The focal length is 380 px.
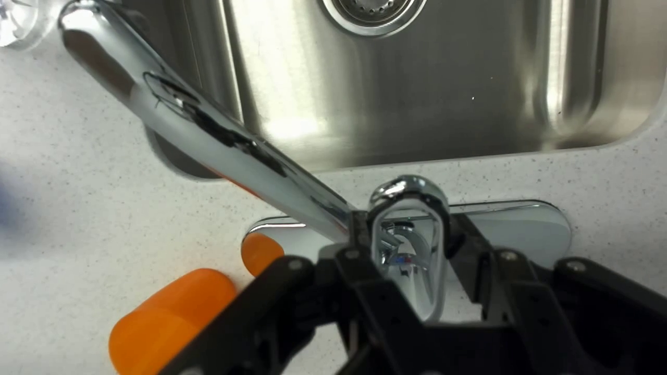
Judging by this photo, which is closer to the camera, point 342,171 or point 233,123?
point 233,123

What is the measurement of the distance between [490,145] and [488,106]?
42 mm

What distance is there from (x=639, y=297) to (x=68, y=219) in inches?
15.19

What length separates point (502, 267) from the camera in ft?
0.387

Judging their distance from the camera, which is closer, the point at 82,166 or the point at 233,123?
the point at 233,123

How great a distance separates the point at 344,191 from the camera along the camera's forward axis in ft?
0.982

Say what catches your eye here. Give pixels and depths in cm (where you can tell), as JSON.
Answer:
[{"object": "longer chrome spout", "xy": [223, 140], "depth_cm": 16.1}, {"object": "orange cup", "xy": [171, 317]}, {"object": "tap handle", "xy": [409, 186], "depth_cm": 16.6}]

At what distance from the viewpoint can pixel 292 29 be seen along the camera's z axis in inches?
16.27

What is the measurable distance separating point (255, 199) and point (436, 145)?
0.716ft

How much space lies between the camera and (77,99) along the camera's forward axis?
0.975ft

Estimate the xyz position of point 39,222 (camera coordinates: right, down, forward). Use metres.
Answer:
(-0.258, 0.030, 0.334)

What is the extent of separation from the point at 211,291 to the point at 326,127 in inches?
8.57

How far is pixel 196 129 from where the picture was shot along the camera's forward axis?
155mm

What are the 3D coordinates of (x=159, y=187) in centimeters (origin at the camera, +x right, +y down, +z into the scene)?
(-14.4, 0.0, 31.3)

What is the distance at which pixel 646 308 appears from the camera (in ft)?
0.323

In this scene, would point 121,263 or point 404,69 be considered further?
point 404,69

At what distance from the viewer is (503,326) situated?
9.6cm

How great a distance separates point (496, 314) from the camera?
11.0cm
